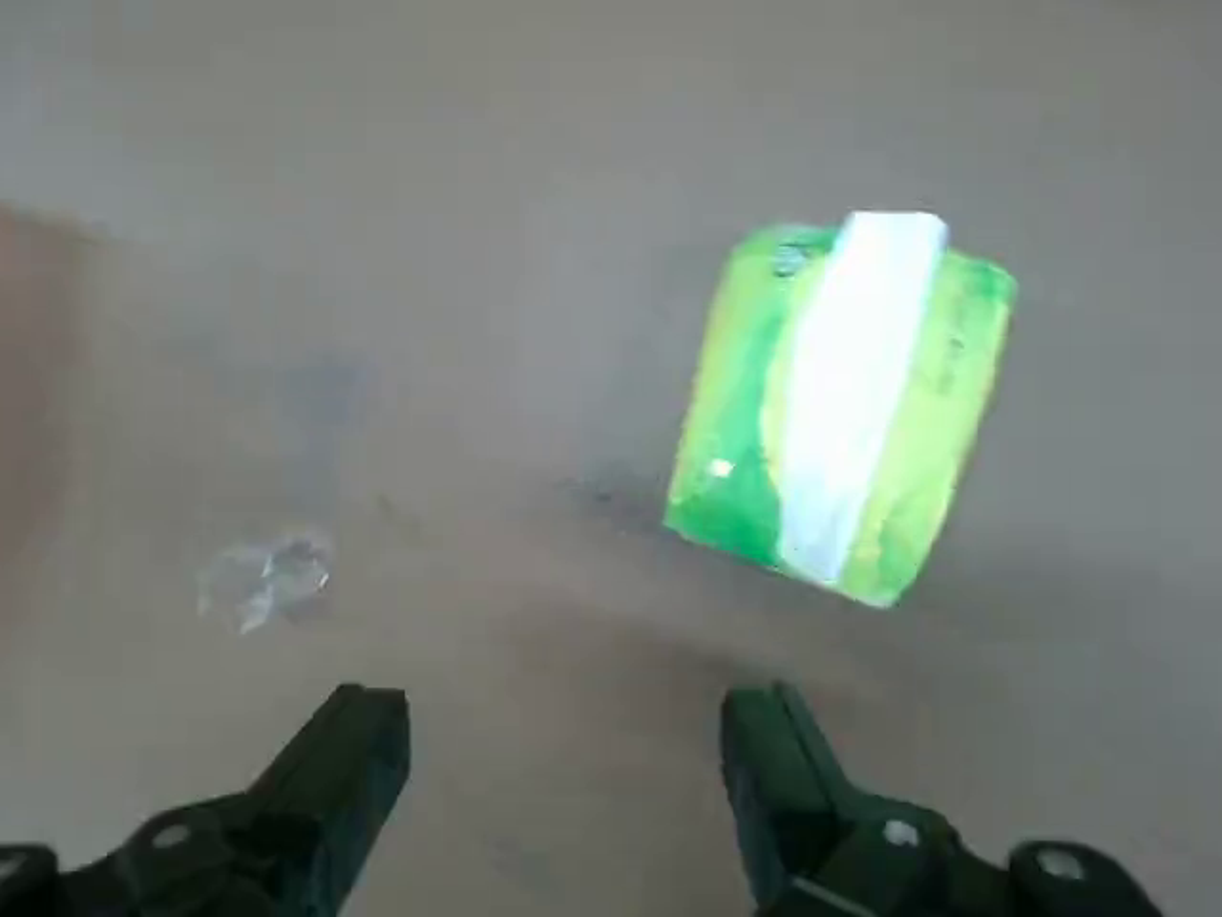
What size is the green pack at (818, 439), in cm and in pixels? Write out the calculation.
True size ≈ 13.4 cm
Opposite edges: (773, 568), (898, 215)
Size in the image = sqrt((898 - 773)^2 + (568 - 215)^2) = 374 px
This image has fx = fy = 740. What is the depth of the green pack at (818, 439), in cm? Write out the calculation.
Distance from the camera = focal length * true size / size in the image = 740 * 13.4 / 374 = 26.5 cm
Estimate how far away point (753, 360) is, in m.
0.281
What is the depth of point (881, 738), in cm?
33.4
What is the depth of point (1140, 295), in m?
0.306
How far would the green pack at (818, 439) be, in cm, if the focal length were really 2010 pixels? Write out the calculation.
Distance from the camera = focal length * true size / size in the image = 2010 * 13.4 / 374 = 72.0 cm
